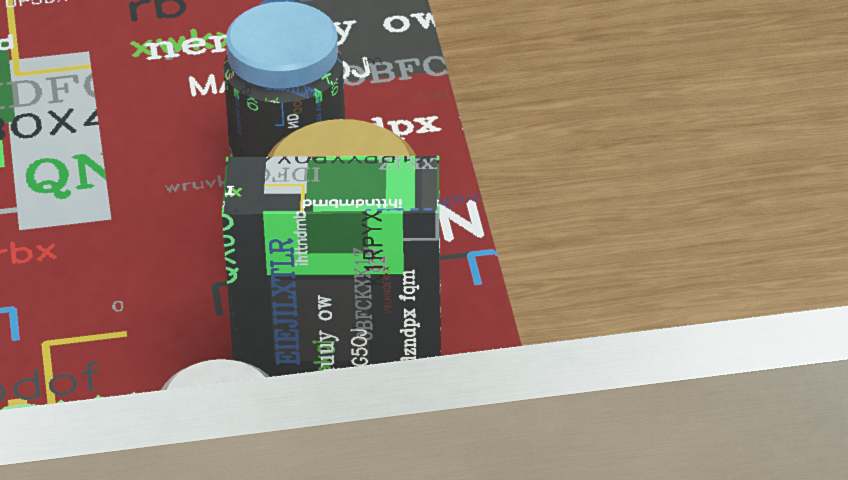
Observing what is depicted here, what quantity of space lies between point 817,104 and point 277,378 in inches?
89.24

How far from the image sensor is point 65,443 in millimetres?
798

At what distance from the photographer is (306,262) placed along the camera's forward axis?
137.3 cm

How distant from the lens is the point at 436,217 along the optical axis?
1.355 metres

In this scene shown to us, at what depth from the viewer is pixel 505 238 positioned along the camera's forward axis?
9.491ft

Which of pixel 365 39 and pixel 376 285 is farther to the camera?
pixel 365 39

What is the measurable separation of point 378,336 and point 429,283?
4.0cm

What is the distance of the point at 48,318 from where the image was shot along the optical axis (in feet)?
5.070

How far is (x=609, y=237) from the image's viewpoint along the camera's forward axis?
9.489ft

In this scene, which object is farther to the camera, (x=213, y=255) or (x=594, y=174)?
(x=594, y=174)

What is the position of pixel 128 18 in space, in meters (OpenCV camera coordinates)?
(-0.166, -0.124, 1.727)

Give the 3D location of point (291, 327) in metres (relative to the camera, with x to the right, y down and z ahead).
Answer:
(-0.060, 0.040, 1.400)

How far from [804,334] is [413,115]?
33.39 inches

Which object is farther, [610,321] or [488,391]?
[610,321]

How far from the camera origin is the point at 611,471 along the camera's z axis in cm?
83.1

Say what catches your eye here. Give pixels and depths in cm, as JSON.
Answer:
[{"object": "box", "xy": [332, 260], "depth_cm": 137.3}]

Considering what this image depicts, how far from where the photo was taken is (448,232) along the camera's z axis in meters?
1.590
